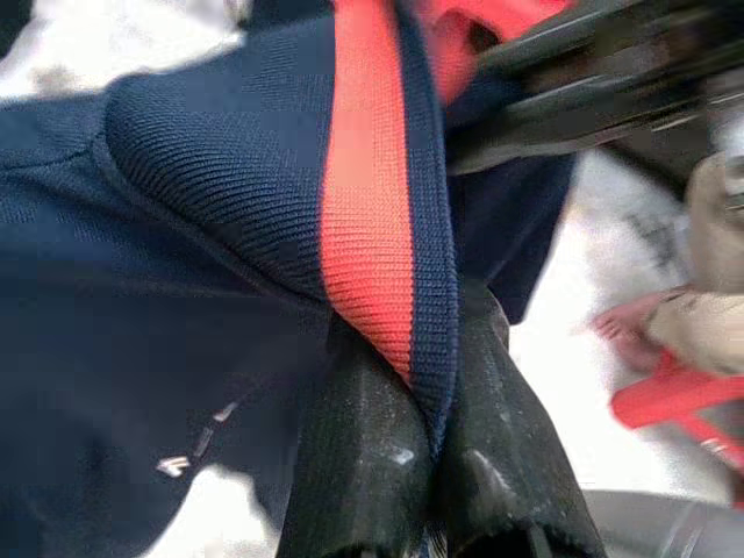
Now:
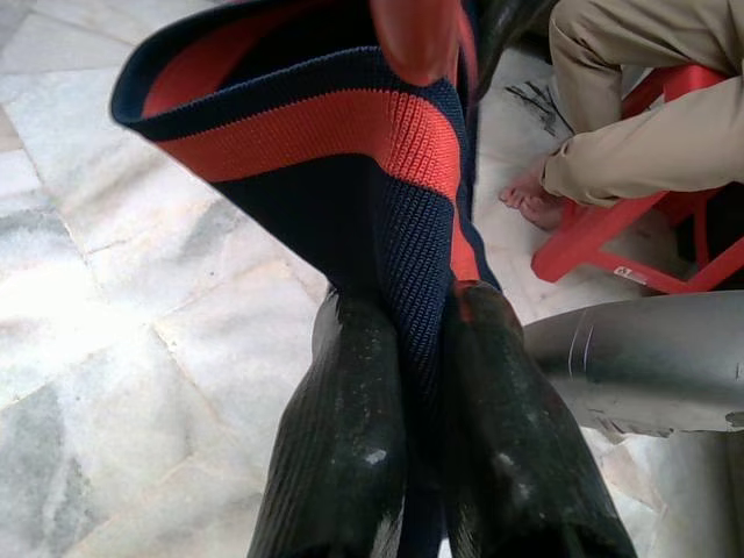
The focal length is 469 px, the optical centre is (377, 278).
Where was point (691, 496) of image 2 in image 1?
out of view
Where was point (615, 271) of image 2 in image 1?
[705, 442]
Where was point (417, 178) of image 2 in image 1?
moved
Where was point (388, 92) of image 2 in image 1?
moved
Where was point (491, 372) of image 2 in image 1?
on the gripper
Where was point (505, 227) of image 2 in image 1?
[592, 353]
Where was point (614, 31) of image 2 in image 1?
out of view
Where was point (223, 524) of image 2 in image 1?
out of view
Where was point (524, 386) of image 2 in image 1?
on the gripper
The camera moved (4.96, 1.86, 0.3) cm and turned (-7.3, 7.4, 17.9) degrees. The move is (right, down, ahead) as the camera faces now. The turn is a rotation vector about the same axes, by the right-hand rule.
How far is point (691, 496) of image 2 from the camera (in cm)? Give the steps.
In image 1: out of view, so can't triangulate
Depth ≈ 87.0 cm
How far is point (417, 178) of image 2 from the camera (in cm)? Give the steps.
In image 1: it moved, so can't triangulate
Depth ≈ 7.0 cm
